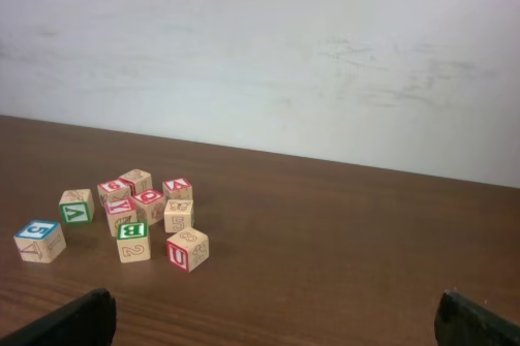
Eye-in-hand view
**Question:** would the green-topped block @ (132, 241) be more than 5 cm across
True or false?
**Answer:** False.

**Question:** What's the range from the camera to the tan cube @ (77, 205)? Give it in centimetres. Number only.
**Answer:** 39.6

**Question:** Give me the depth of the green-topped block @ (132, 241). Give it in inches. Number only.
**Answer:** 13.7

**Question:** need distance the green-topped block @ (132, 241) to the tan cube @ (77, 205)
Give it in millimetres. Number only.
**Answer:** 106

